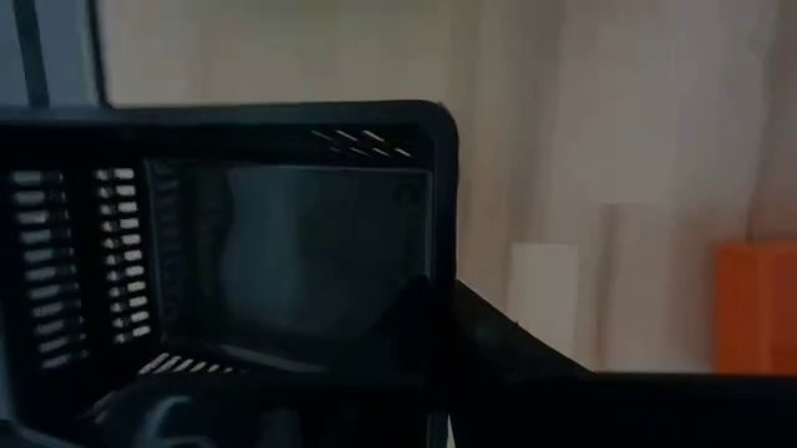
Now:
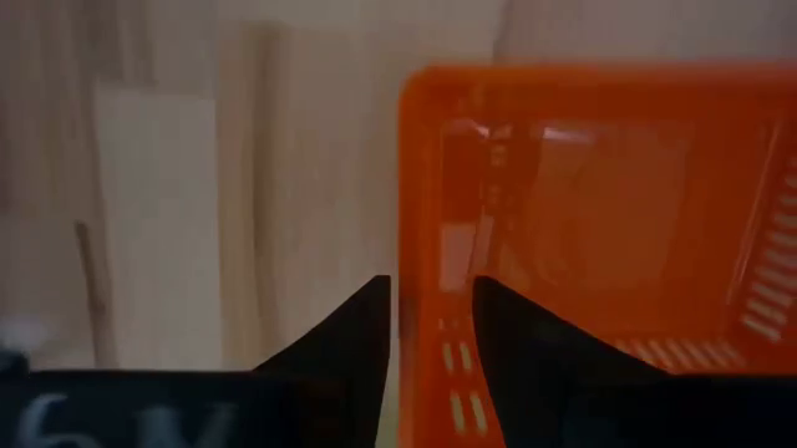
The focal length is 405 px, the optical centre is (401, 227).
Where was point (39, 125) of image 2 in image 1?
[481, 266]
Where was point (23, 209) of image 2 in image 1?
hidden
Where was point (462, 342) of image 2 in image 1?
hidden
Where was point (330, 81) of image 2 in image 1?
[648, 230]
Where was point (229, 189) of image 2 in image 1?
[584, 294]
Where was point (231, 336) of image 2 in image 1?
hidden
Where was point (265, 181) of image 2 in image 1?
[607, 288]
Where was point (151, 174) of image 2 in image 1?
[539, 289]
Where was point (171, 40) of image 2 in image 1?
[559, 217]
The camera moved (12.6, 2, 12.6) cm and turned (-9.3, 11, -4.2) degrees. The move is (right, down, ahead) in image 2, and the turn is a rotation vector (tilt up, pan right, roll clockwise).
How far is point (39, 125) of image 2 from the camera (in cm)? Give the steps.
Match in image 1: (481, 266)
Lens distortion: small
Corrected for the turn = (481, 266) rotated by (9.3, -11, 4.2) degrees = (401, 203)
Shift in x = 401 − 39 = 362 px
Pixels from centre = 401 − 401 = 0 px
Depth = (focal length × move right − pixels from centre × move ahead) / shift = (405 × 12.6 − 0 × 12.6) / 362 = (5103 − 0) / 362 = 5103 / 362 = 14.1 cm
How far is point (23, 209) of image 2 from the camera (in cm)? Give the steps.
Match in image 1: hidden, so can't triangulate
Depth by eye ≈ 14.7 cm
